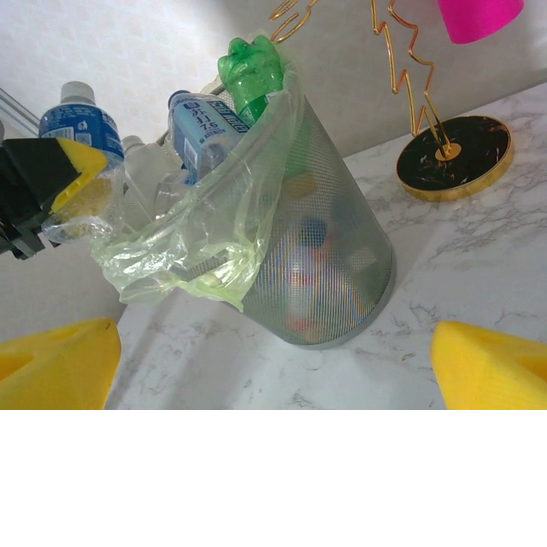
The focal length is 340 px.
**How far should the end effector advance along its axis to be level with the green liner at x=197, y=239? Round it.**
It's 6 inches.

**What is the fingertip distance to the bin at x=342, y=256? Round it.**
I estimate 10 inches.

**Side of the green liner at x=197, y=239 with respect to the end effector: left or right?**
Left!

